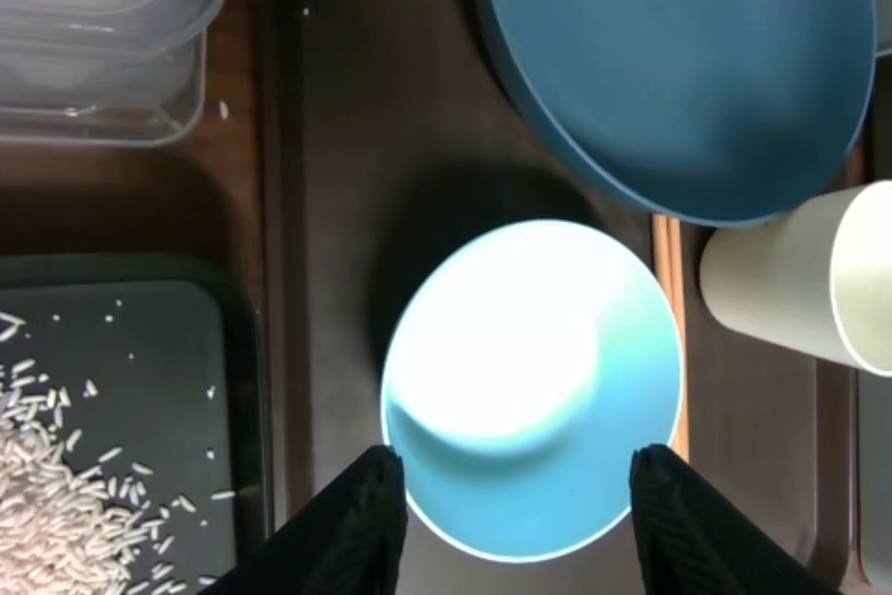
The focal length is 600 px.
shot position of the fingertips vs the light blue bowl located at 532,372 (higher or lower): lower
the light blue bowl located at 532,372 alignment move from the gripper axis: right: 1 cm / down: 8 cm
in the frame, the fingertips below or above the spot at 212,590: above
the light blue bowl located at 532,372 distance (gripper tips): 16 cm
